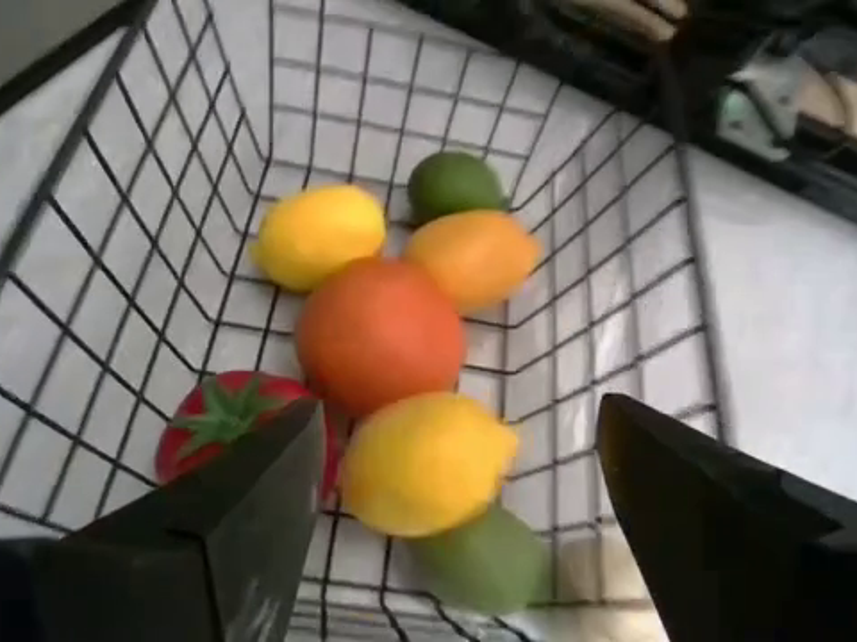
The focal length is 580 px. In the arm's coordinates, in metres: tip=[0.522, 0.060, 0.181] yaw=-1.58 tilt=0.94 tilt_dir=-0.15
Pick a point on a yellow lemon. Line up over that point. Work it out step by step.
Yellow lemon: at (429, 462)
Where the gripper would land: (359, 571)
Gap right in the picture: about 0.013 m
Gap up in the picture: about 0.021 m
Picture right, in the arm's axes = (cos(yaw), sin(yaw)) = (cos(-1.58), sin(-1.58)) = (-0.009, -1.000)
Picture up, in the arm's axes = (-sin(yaw), cos(yaw)) = (1.000, -0.009)
Move = gap right * picture right + gap up * picture up = 0.013 * (-0.009, -1.000) + 0.021 * (1.000, -0.009) = (0.021, -0.013) m
Goal = tip + move = (0.522, 0.060) + (0.021, -0.013) = (0.543, 0.047) m
Distance to move = sqrt(0.021^2 + (-0.013)^2) = 0.025 m
Lined up before moving (within 0.02 m)? 0.025 >= 0.02, so no
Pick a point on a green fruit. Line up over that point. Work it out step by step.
Green fruit: at (482, 553)
Where the gripper would land: (359, 571)
Gap right in the picture: about 0.041 m
Gap up in the picture: about 0.000 m
Picture right, in the arm's axes = (cos(yaw), sin(yaw)) = (cos(-1.58), sin(-1.58)) = (-0.009, -1.000)
Picture up, in the arm's axes = (-sin(yaw), cos(yaw)) = (1.000, -0.009)
Move = gap right * picture right + gap up * picture up = 0.041 * (-0.009, -1.000) + 0.000 * (1.000, -0.009) = (0.000, -0.041) m
Goal = tip + move = (0.522, 0.060) + (0.000, -0.041) = (0.522, 0.019) m
Distance to move = sqrt(0.000^2 + (-0.041)^2) = 0.041 m
Lined up before moving (within 0.02 m)? 0.041 >= 0.02, so no
